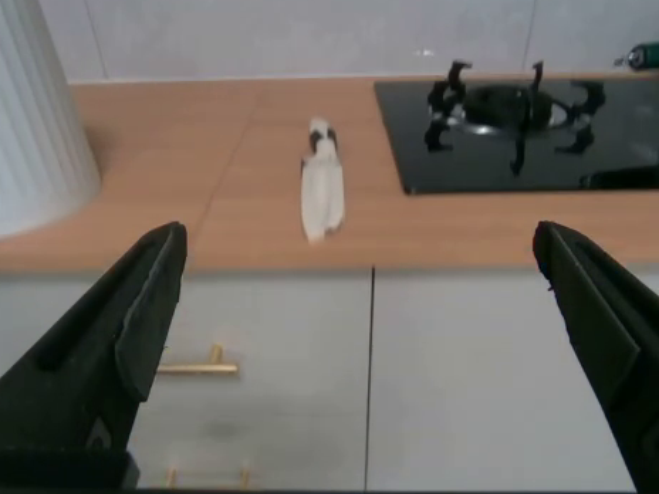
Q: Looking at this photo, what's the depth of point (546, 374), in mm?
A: about 500 mm
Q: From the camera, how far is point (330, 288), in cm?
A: about 41.3 cm
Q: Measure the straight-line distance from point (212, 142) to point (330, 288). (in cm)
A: about 27.0 cm
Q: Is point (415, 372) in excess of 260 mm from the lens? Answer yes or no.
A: yes
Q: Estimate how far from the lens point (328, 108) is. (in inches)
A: about 26.0 in
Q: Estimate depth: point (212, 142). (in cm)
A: about 56.9 cm
